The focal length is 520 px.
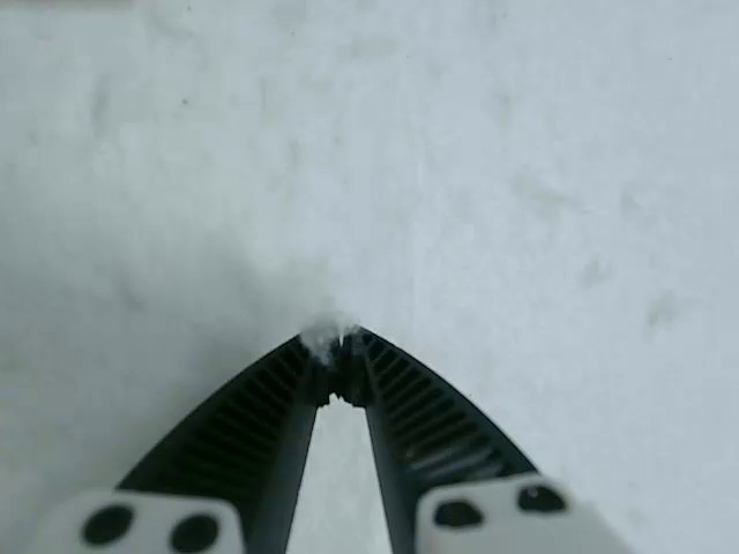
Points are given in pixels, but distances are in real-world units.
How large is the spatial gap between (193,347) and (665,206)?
0.18 meters

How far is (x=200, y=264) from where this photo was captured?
0.15 m

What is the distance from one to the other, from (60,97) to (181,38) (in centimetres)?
3.7

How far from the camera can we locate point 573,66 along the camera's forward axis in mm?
192

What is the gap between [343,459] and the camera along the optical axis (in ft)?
0.54

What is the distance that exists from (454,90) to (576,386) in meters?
0.11

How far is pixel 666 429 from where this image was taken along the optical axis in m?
0.20

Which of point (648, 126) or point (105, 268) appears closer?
point (105, 268)

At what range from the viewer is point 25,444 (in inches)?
5.41

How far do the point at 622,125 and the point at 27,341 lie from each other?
0.21 metres

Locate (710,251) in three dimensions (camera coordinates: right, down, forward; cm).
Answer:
(13.8, -0.7, 21.0)

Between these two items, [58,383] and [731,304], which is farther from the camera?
[731,304]

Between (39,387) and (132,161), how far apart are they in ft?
0.21

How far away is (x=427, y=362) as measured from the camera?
170 millimetres

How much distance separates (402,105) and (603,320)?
0.11 meters

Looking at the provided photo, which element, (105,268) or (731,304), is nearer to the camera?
(105,268)

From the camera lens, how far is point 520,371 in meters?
0.18

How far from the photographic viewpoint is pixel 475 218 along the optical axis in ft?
0.58

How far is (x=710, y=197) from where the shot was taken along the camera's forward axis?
0.21 metres

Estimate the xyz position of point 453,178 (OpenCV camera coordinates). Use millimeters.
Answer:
(30, -30, 176)

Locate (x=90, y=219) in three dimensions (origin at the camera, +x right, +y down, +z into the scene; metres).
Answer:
(-0.074, -0.013, 0.143)
